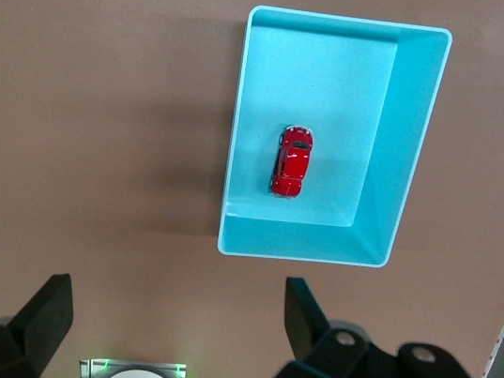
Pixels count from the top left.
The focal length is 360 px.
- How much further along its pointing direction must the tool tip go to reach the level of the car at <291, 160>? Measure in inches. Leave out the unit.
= 14.2
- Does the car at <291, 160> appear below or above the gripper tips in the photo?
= above
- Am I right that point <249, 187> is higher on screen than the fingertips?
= yes
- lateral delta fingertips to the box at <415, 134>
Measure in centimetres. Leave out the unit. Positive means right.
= +27.9
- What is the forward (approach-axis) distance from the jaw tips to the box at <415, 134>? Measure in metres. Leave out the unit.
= 0.300
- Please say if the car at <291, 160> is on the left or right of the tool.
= right
